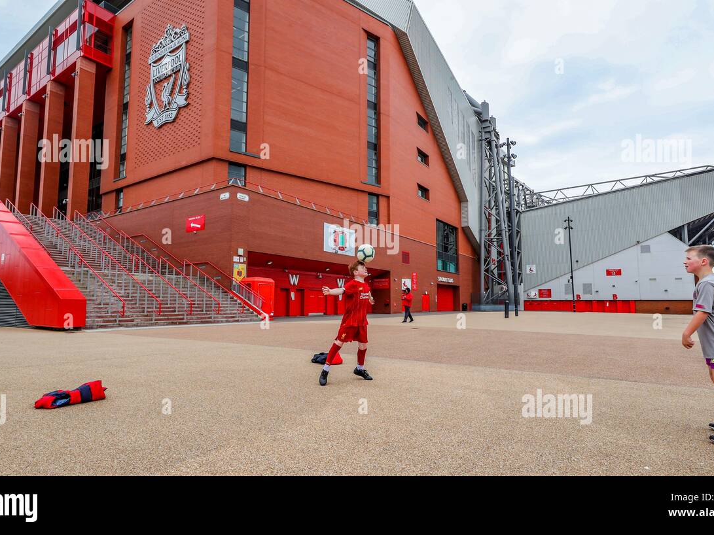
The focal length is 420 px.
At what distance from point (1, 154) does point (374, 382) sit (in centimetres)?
4889

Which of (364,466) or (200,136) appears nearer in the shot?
(364,466)

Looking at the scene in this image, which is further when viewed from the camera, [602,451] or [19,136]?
[19,136]

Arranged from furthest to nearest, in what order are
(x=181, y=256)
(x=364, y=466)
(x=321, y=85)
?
(x=321, y=85)
(x=181, y=256)
(x=364, y=466)

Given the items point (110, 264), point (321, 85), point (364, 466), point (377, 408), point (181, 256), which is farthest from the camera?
point (321, 85)

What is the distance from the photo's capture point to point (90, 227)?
83.5 ft

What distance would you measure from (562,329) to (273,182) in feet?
60.8

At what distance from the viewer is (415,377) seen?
568 cm

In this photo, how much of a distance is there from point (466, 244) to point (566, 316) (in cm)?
2070

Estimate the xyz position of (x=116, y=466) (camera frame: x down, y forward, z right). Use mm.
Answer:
(1241, 2612, -1498)

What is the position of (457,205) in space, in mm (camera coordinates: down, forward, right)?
(-6660, 44539, 10881)

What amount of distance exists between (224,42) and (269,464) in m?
27.9

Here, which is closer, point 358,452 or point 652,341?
point 358,452

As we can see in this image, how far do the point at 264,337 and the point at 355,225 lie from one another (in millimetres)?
18670

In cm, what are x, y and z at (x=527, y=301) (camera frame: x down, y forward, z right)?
(384, 4605, 1911)

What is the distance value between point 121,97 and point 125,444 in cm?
3533

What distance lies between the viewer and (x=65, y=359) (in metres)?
6.97

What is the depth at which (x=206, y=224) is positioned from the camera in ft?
74.2

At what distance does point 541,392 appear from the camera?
4742mm

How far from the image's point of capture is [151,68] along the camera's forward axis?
28730mm

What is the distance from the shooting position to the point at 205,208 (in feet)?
74.8

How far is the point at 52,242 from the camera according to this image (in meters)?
19.9

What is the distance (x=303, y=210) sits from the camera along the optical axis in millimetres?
25246
